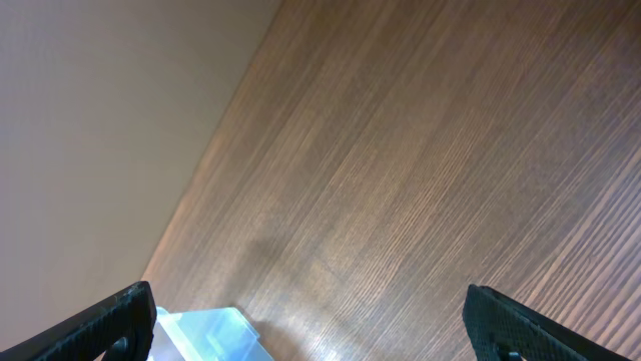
> how far away is the spot at pixel (544, 269) from the camera in this shot
32.3 centimetres
> How far from the camera would you say the spot at pixel (538, 299) is?
32.1 centimetres
> Find the difference in distance from the camera, the spot at pixel (42, 232) versus the spot at pixel (596, 188).
15.4 centimetres
